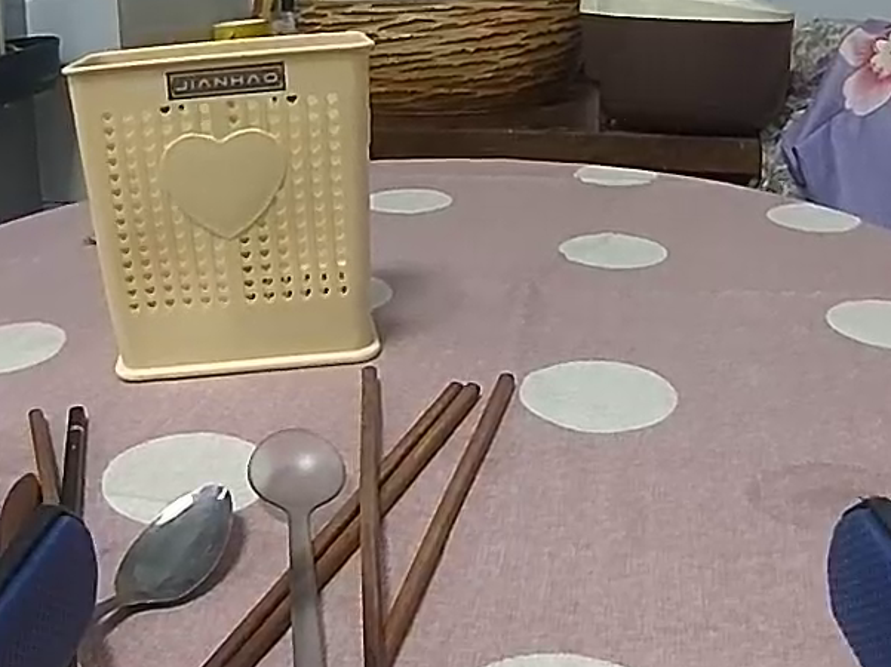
(1) The beige perforated utensil holder near 223,159 stays put; if you carried the wicker basket near 495,45 there, would you move it right or left across the image?
Solution: left
(2) Which vertical direction in the frame gets the metal spoon near 297,473 over to the beige perforated utensil holder near 223,159?
Solution: up
(3) Which is it for the wicker basket near 495,45 to reach the beige perforated utensil holder near 223,159: farther from the camera, or closer to it?
Solution: closer
(4) To place the metal spoon near 297,473 at the wicker basket near 495,45, which direction across the image would it travel, left or right?
Solution: right
(5) Picture-wise, does getting the metal spoon near 297,473 to the wicker basket near 495,45 require moving it down or up?
Solution: up
(6) The metal spoon near 297,473 is fixed. To meet it, should the wicker basket near 495,45 go farther from the camera or closer to the camera? Reply with one of those two words.
Solution: closer
(7) Estimate the width of the beige perforated utensil holder near 223,159: is it above 3.3 inches? Write 1 for yes and 0 for no.
Solution: 1
